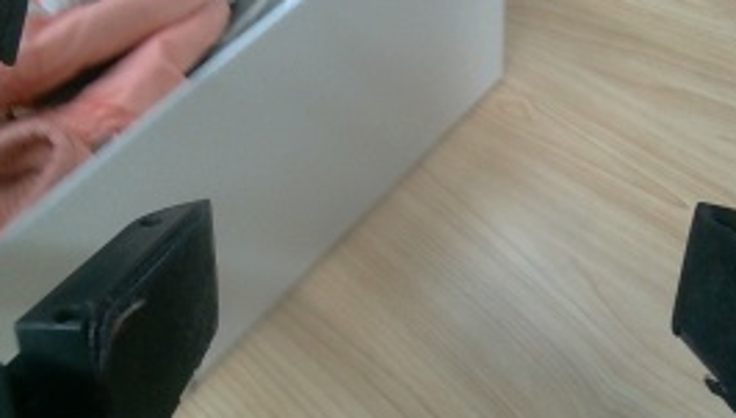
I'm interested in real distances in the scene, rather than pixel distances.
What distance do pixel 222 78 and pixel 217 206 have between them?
0.054m

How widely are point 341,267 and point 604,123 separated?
0.531 feet

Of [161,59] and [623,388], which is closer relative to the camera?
[623,388]

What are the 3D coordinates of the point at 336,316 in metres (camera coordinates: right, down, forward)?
(-0.015, 0.053, 0.294)

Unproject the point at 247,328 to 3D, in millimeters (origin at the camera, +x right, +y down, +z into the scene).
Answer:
(-59, 58, 296)

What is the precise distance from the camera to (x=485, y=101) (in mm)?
343

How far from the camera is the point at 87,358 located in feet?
0.207

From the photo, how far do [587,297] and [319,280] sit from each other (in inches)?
5.12

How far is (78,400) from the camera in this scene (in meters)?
0.065

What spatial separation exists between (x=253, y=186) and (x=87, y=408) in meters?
0.177

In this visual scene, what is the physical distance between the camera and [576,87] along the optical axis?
0.338 meters

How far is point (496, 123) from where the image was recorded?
335 millimetres

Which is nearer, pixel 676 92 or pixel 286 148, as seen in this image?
pixel 286 148

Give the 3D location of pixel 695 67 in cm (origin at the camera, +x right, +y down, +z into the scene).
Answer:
(18.4, -7.9, 33.0)

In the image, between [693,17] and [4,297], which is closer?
[4,297]

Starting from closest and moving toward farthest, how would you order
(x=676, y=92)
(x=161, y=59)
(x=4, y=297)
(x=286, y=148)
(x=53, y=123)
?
(x=4, y=297), (x=286, y=148), (x=53, y=123), (x=161, y=59), (x=676, y=92)

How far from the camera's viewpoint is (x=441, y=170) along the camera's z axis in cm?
32.5

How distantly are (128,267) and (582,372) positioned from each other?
0.764ft

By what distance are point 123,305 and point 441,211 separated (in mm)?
254

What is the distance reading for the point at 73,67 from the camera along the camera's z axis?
0.285 metres

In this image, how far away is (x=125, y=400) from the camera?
0.224 ft

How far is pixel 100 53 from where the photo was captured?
0.289m

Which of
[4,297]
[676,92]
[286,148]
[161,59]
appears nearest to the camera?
[4,297]
